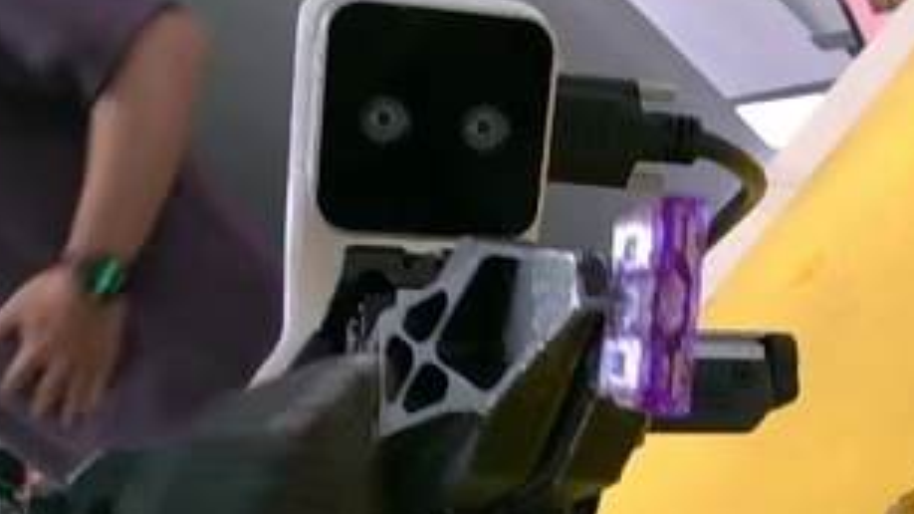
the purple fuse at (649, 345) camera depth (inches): 3.9
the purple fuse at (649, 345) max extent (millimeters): 18
